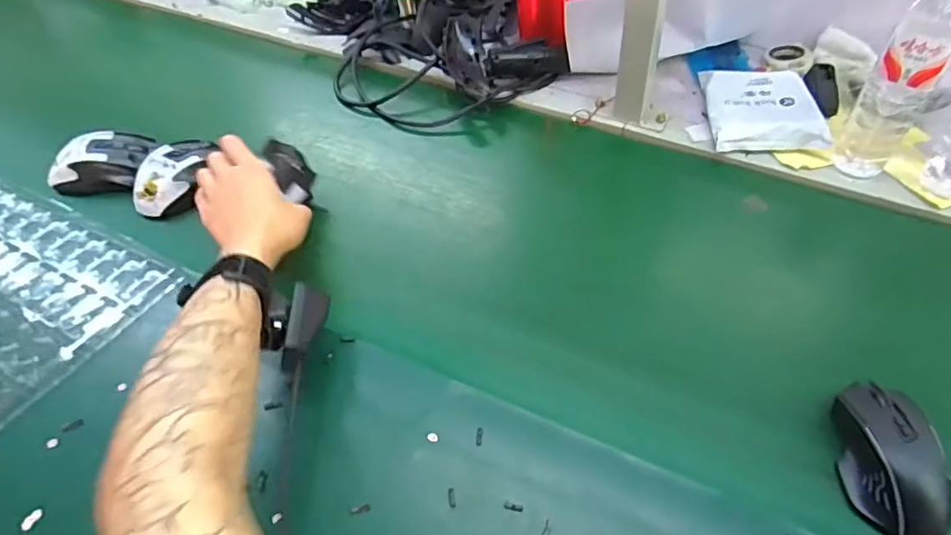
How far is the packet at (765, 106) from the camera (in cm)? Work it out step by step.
Endpoints: (709, 124), (827, 121)
Actual size ≈ 15.0 cm
Apparent size = √((827 − 709)² + (124 − 121)²) = 118 px
Focal length ≈ 530 px
Depth = focal length × actual size / apparent size = 530 × 15.0 / 118 = 67.4 cm
